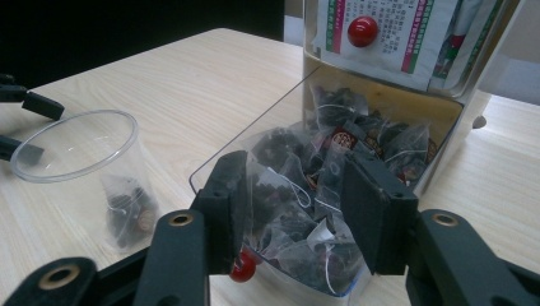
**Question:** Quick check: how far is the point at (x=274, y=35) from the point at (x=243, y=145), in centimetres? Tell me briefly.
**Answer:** approx 129.5 centimetres

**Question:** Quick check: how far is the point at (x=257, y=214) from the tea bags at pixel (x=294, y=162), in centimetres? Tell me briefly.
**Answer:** approx 5.2 centimetres

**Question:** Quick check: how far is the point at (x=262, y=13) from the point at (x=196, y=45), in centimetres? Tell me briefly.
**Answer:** approx 81.4 centimetres

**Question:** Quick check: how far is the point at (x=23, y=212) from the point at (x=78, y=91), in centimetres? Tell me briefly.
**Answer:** approx 24.4 centimetres

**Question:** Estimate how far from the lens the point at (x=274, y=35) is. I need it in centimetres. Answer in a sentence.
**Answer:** I'd estimate 136.8 centimetres.

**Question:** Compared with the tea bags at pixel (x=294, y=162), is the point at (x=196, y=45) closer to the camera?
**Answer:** nope

